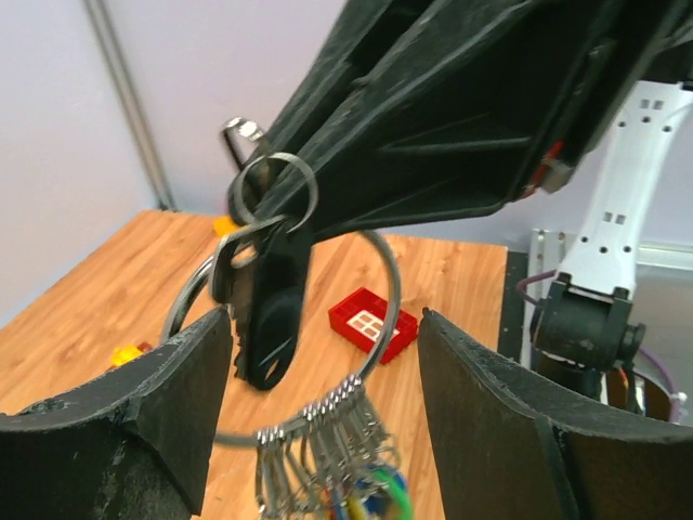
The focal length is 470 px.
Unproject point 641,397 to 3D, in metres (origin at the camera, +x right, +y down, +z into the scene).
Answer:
(0.318, 0.148, 0.512)

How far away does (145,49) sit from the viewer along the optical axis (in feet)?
2.620

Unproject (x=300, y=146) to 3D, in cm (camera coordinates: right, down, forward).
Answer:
(-1.1, -2.8, 11.5)

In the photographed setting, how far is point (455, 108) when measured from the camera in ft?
0.397

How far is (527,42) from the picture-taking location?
4.61 inches

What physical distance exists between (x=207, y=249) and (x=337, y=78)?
0.732 m

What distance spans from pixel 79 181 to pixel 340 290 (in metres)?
0.503

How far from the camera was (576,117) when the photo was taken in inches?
5.35

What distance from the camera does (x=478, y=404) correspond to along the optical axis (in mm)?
92

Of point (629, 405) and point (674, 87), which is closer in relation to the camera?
point (674, 87)

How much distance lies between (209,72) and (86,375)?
0.518 metres

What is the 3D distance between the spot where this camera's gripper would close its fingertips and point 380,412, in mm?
400

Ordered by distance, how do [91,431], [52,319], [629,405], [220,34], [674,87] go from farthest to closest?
1. [220,34]
2. [52,319]
3. [629,405]
4. [674,87]
5. [91,431]

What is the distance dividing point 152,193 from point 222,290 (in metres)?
0.934

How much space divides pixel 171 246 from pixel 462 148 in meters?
0.779

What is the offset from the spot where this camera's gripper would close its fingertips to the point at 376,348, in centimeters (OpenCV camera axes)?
(3.1, 5.5, 24.1)

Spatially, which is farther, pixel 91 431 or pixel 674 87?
pixel 674 87

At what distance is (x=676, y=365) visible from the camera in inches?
21.05

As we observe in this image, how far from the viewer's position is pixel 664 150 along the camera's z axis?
411 mm

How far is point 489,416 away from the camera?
85mm

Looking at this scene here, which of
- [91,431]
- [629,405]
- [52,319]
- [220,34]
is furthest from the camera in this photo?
[220,34]

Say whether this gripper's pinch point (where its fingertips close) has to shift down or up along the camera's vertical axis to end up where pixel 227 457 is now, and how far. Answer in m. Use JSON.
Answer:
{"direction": "down", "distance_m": 0.190}

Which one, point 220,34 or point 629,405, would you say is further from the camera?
point 220,34

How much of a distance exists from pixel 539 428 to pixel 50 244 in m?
0.864

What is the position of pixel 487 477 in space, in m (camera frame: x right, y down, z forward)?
(0.026, 0.040, 0.086)

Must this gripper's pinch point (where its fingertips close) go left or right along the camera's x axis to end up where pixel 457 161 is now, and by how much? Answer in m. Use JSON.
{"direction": "right", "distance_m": 0.038}

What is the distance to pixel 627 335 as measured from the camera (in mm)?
416
